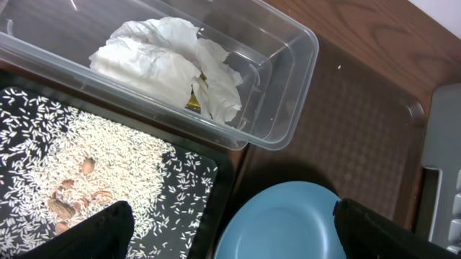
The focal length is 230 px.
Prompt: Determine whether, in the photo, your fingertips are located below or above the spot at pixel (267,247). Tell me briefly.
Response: The fingertips appear above the spot at pixel (267,247) in the photo.

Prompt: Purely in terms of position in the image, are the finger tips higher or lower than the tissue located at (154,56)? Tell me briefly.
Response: In the image, the finger tips appear lower than the tissue located at (154,56).

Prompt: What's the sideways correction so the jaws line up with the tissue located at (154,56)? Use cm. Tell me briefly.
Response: Just about 7.3 centimeters to the left.

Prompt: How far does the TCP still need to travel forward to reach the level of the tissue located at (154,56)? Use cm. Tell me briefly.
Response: Around 15.8 centimeters to go.

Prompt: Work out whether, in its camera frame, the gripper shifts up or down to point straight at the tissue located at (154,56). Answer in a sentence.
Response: Camera frame says up.

